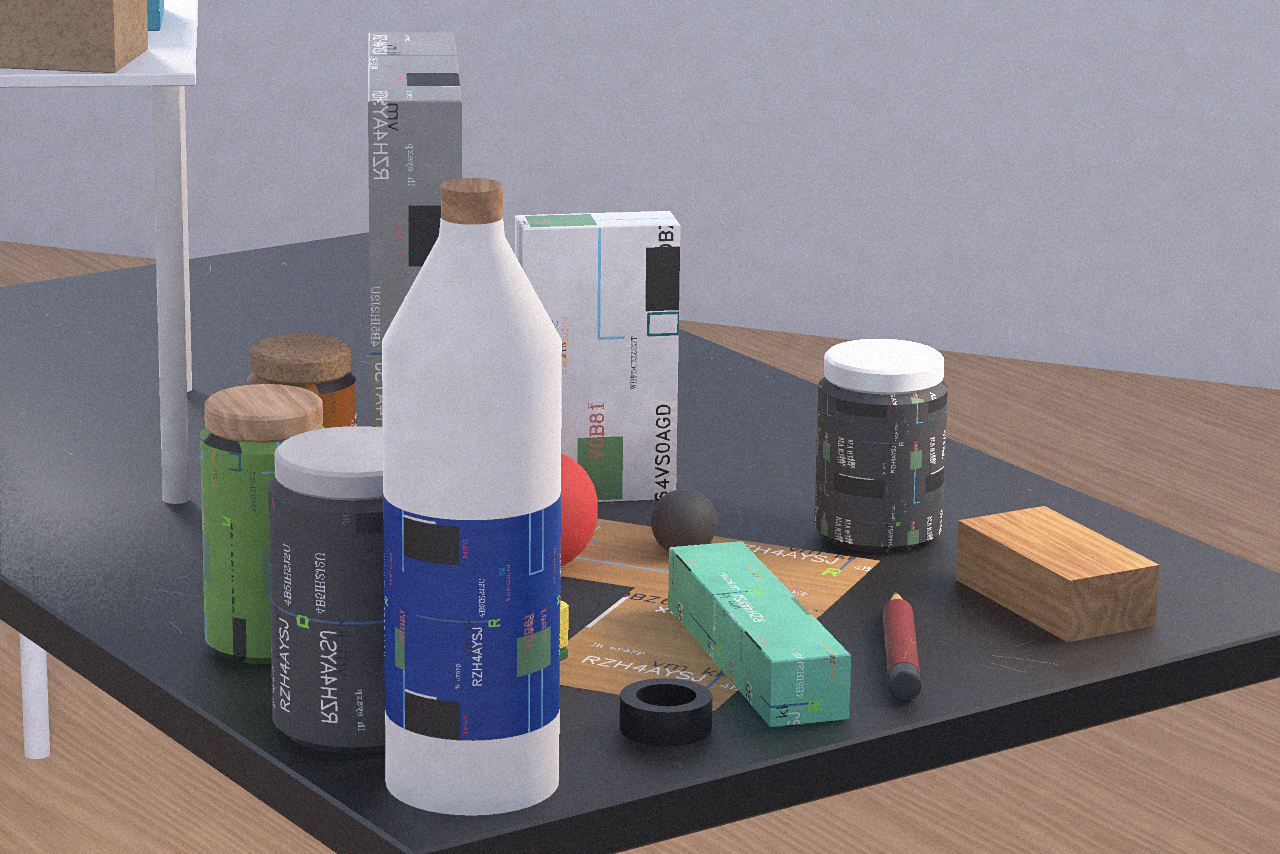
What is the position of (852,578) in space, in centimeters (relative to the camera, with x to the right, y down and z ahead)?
(12.5, 8.9, 215.7)

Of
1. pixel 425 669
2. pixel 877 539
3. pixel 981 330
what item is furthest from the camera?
pixel 981 330

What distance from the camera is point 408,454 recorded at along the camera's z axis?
5.818 feet

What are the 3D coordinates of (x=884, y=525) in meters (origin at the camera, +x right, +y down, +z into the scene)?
(0.147, 0.059, 2.191)

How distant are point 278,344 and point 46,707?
77.60 inches

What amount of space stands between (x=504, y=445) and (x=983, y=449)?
11.185ft

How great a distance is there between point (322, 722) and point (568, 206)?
391.7 cm

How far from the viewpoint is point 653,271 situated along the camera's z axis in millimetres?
2247

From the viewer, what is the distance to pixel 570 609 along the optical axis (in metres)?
2.10

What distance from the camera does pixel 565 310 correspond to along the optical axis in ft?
7.36

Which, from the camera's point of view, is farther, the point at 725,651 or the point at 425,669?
the point at 725,651

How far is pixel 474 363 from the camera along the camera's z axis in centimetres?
174.8

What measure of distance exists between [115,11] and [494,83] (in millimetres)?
3606

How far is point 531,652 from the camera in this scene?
180.5 centimetres

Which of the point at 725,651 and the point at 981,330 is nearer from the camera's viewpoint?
the point at 725,651

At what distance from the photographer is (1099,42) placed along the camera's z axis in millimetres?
5381

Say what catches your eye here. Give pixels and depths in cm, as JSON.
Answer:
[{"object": "marker", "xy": [901, 649], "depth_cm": 199.8}, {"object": "ball", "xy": [683, 519], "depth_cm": 217.0}]

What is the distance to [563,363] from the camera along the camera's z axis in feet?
7.40
